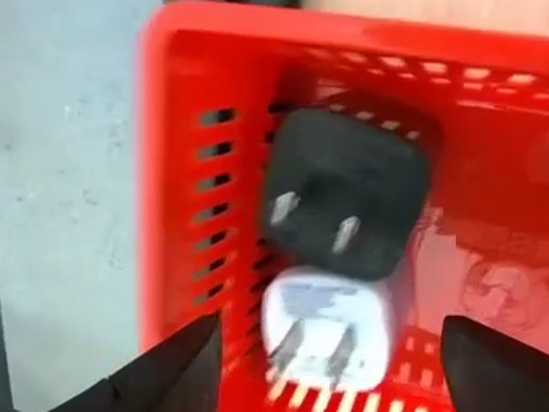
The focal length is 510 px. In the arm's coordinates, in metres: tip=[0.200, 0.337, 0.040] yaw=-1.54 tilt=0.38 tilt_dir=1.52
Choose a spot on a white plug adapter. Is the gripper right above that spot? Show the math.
White plug adapter: at (330, 321)
Where the gripper would land: (332, 330)
Offset right in the picture ≈ 0.000 m
Offset up in the picture ≈ 0.003 m
Picture right, in the arm's axes = (cos(yaw), sin(yaw)) = (cos(-1.54), sin(-1.54)) = (0.031, -1.000)
Picture up, in the arm's axes = (-sin(yaw), cos(yaw)) = (1.000, 0.031)
Move = offset right · picture right + offset up · picture up = 0.000 · (0.031, -1.000) + 0.003 · (1.000, 0.031) = (0.003, 0.000) m
Target = tip + move = (0.200, 0.337) + (0.003, 0.000) = (0.203, 0.337) m
Length of the move = √(0.003² + 0.000²) = 0.003 m
Lined up (within 0.02 m)? 0.003 < 0.02, so yes
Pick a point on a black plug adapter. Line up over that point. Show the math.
Black plug adapter: at (341, 191)
Where the gripper would land: (332, 330)
Offset right in the picture ≈ 0.001 m
Offset up in the picture ≈ 0.031 m
Picture right, in the arm's axes = (cos(yaw), sin(yaw)) = (cos(-1.54), sin(-1.54)) = (0.031, -1.000)
Picture up, in the arm's axes = (-sin(yaw), cos(yaw)) = (1.000, 0.031)
Move = offset right · picture right + offset up · picture up = 0.001 · (0.031, -1.000) + 0.031 · (1.000, 0.031) = (0.031, 0.000) m
Target = tip + move = (0.200, 0.337) + (0.031, 0.000) = (0.231, 0.337) m
Length of the move = √(0.031² + 0.000²) = 0.031 m
Already lined up (within 0.02 m)? 0.031 ≥ 0.02, so no
